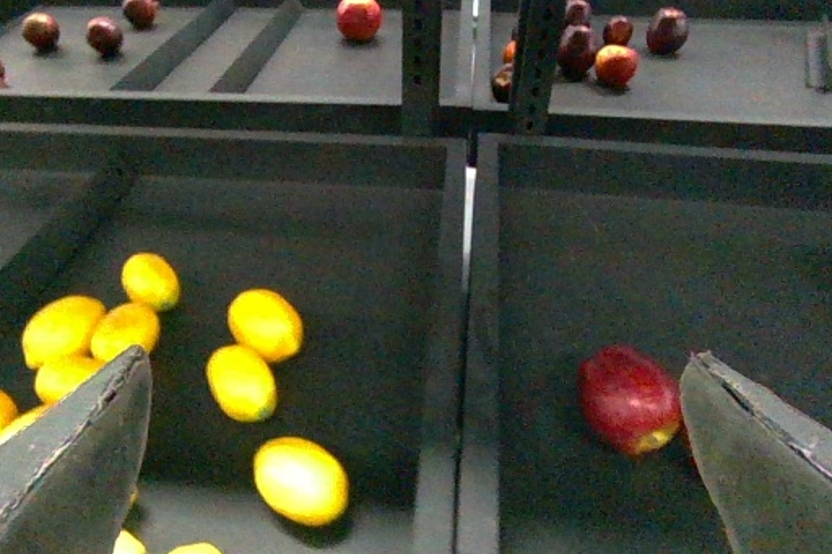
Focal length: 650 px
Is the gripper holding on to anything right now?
No, the gripper doesn't appear to be holding anything.
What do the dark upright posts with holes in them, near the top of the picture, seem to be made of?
Dark painted metal
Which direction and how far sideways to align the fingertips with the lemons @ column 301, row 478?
left: 56 mm
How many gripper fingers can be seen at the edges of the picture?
Two gripper fingers are visible, one on each side.
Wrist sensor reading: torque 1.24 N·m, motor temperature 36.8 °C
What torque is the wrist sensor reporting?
The wrist sensor is reporting a torque of 1.24 N·m.
